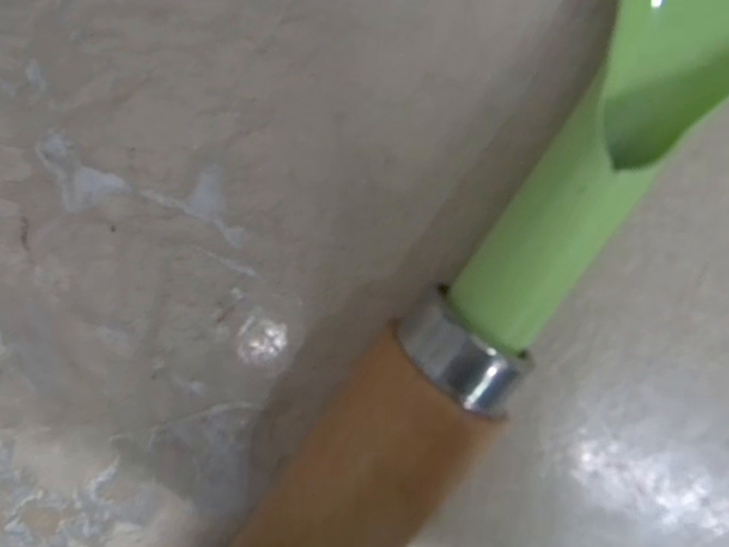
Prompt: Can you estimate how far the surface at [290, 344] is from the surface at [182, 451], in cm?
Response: About 3.1 cm

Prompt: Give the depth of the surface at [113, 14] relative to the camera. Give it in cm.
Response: About 9.1 cm

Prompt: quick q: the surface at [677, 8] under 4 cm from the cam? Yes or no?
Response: No

